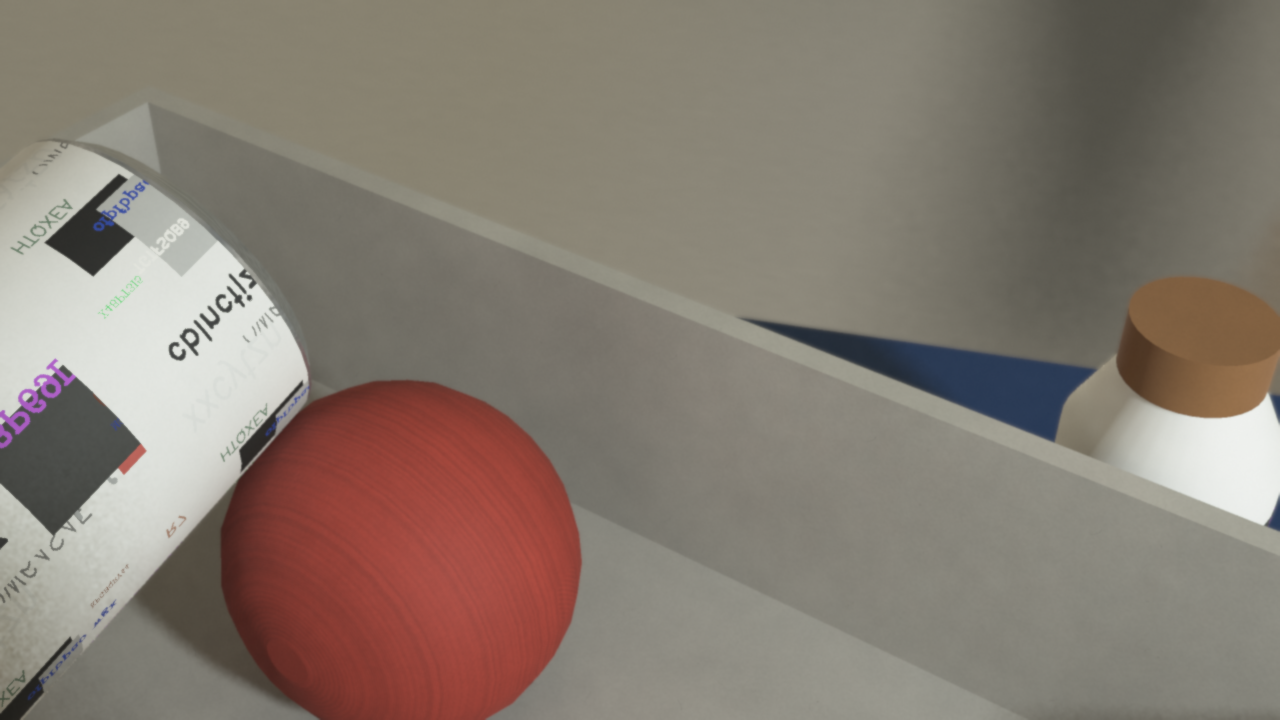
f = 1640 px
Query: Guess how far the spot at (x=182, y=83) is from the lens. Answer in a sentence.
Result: Looking through the camera, the spot at (x=182, y=83) is about 193.3 centimetres away.
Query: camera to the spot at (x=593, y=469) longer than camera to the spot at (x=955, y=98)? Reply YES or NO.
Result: NO
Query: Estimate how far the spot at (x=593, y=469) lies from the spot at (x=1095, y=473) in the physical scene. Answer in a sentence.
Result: The spot at (x=1095, y=473) and the spot at (x=593, y=469) are 13.2 centimetres apart.
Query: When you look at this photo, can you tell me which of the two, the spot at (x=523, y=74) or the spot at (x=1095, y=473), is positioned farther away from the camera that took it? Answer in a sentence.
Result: Seen from the camera, of the spot at (x=523, y=74) and the spot at (x=1095, y=473) the further one is the spot at (x=523, y=74).
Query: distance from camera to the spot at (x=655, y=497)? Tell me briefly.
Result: The depth of the spot at (x=655, y=497) is 40.0 centimetres.
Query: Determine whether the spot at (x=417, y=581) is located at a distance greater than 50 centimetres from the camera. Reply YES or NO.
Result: NO
